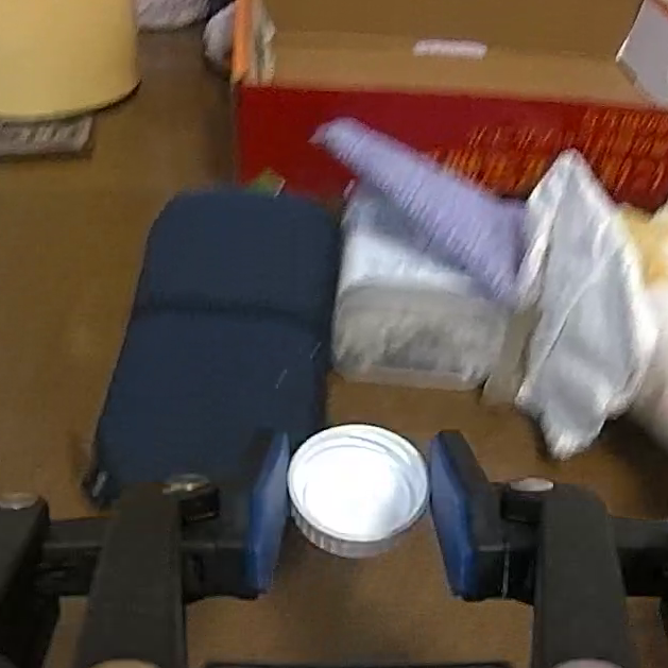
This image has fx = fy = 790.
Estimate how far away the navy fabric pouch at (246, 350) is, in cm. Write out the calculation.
Real size ≈ 6.9 cm
Edge pixels: (124, 337), (330, 360)
Size in the image = √((330 − 124)² + (360 − 337)²) = 207 px
Depth = focal length × real size ÷ size in the image = 790 × 6.9 ÷ 207 = 26.3 cm
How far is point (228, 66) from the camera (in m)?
0.598
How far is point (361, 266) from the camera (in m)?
0.292
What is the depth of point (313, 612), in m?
0.207
